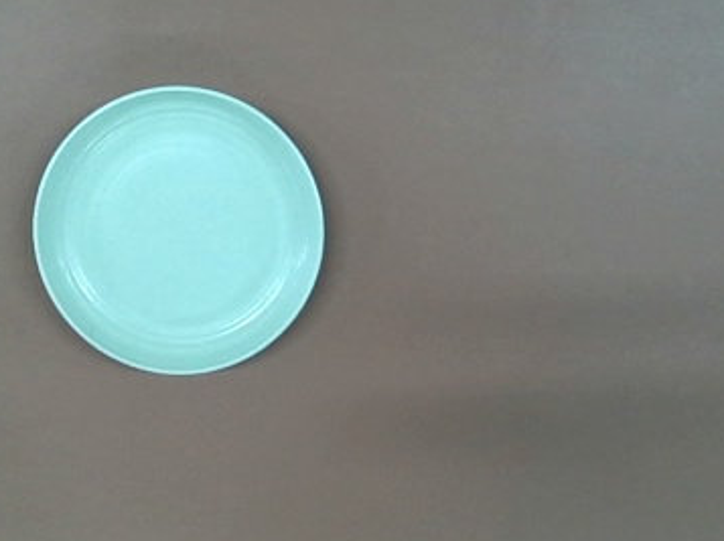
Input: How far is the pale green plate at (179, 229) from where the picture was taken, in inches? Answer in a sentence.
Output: From the viewpoint of this photo, the pale green plate at (179, 229) is 22.0 inches away.
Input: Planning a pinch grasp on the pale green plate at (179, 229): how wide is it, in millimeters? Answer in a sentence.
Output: Edge to edge, the pale green plate at (179, 229) spans 199 millimeters.
